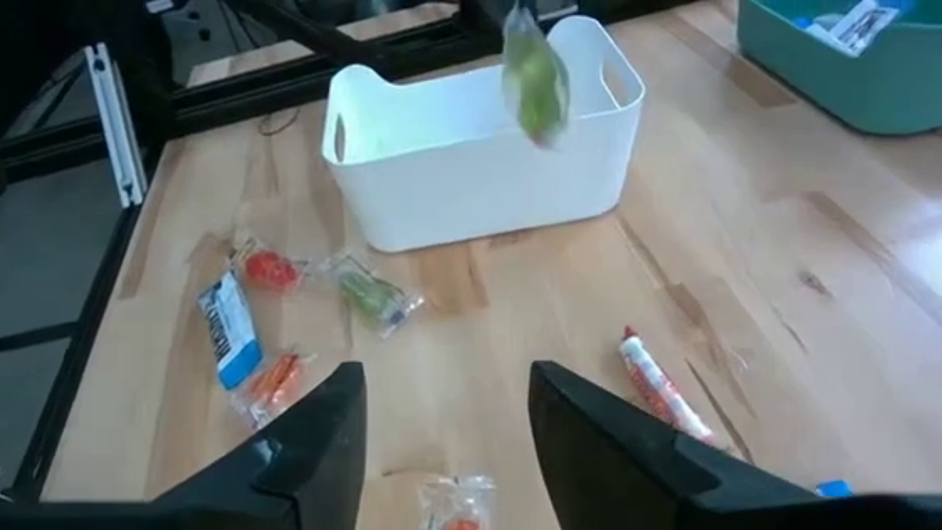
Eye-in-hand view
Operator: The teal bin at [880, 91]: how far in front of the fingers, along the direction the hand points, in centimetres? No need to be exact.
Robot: roughly 27 cm
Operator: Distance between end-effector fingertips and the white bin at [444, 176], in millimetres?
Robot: roughly 236 mm
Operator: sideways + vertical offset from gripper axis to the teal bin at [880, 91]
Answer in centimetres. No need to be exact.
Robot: 28 cm right, 6 cm up
